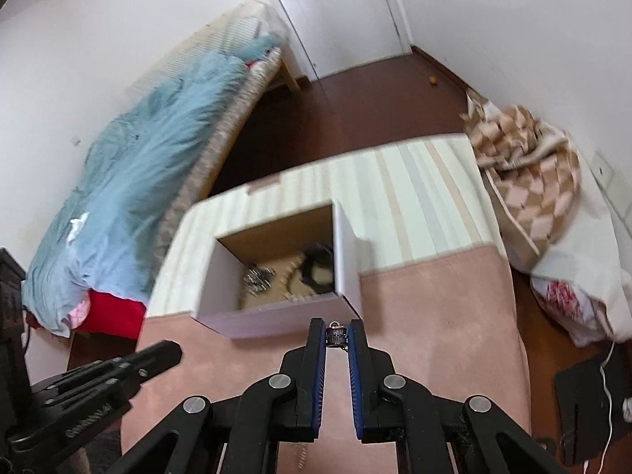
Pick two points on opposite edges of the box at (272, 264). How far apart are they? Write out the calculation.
Physical span ≈ 13.6 cm
Endpoints: (266, 222), (284, 333)
Apparent span = sqrt((284 - 266)^2 + (333 - 222)^2) = 112 px
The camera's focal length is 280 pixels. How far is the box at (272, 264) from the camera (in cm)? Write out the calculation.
Depth = focal length * physical span / apparent span = 280 * 13.6 / 112 = 34.0 cm
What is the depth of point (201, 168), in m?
0.741
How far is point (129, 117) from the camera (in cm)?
149.4
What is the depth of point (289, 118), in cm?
172.7
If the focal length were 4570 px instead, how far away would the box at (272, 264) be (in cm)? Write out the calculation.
Depth = focal length * physical span / apparent span = 4570 * 13.6 / 112 = 554.9 cm
